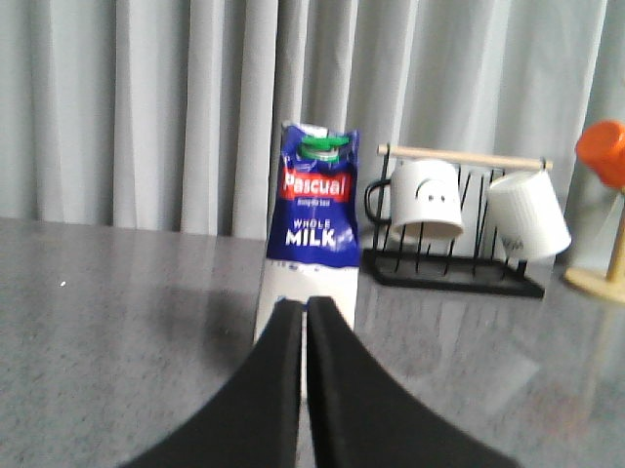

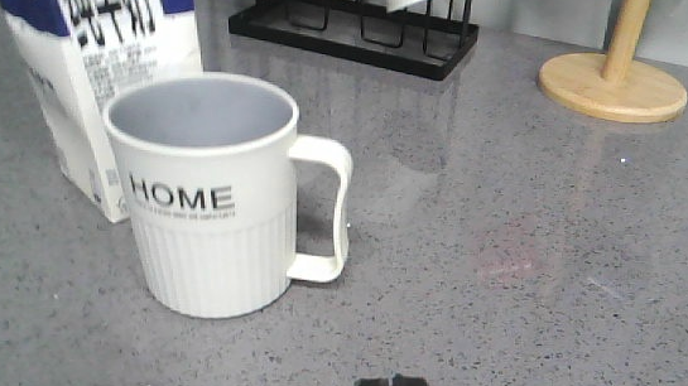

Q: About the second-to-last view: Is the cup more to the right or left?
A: Right
